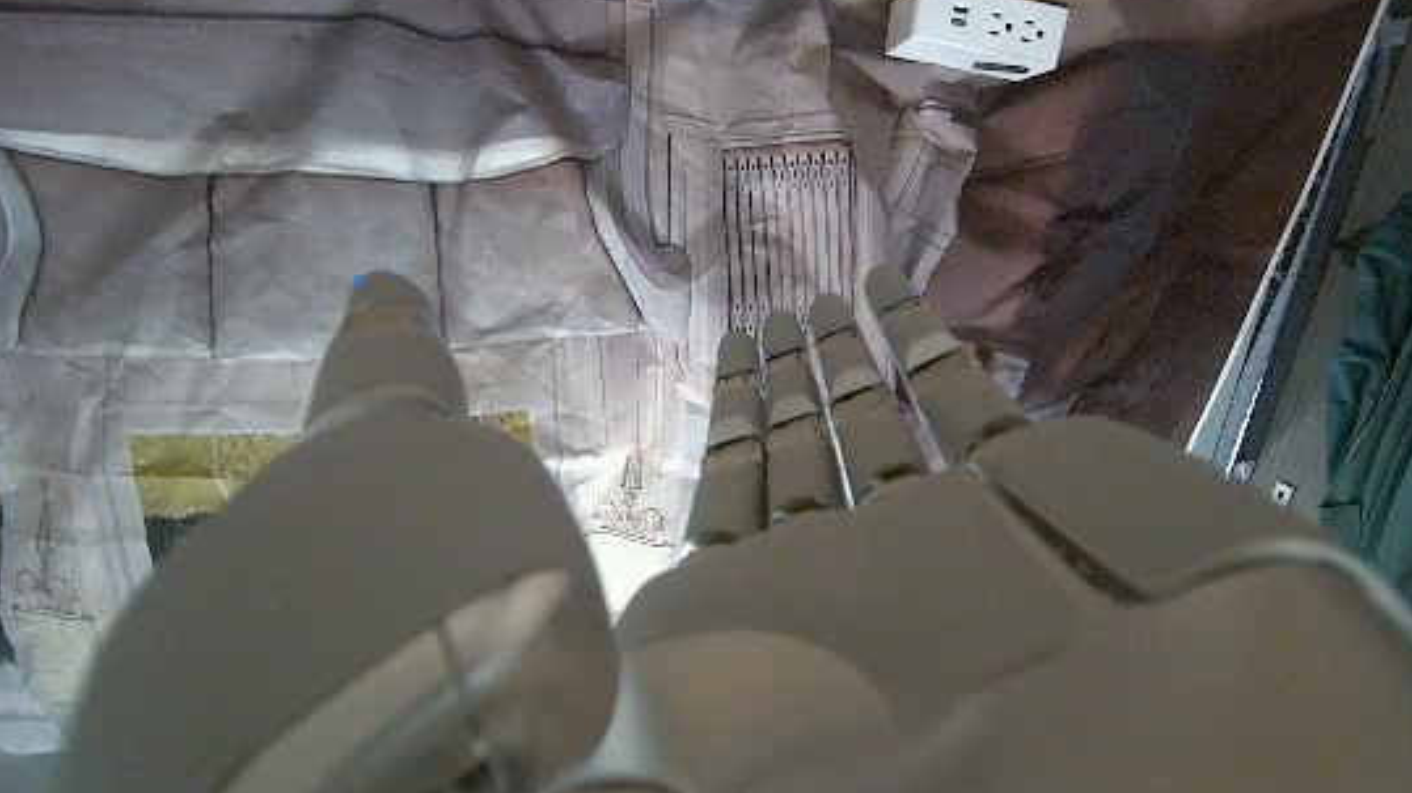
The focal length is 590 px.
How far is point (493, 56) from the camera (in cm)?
53.7
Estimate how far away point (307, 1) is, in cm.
48.9
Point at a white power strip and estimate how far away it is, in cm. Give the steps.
Pixel: (981, 19)
Edge pixels: (888, 12), (1063, 46)
Span in pixels = sqrt((1063 - 888)^2 + (46 - 12)^2) = 178 px
Physical span ≈ 15.4 cm
Depth = focal length * physical span / span in pixels = 590 * 15.4 / 178 = 51.0 cm
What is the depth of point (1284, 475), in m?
1.344
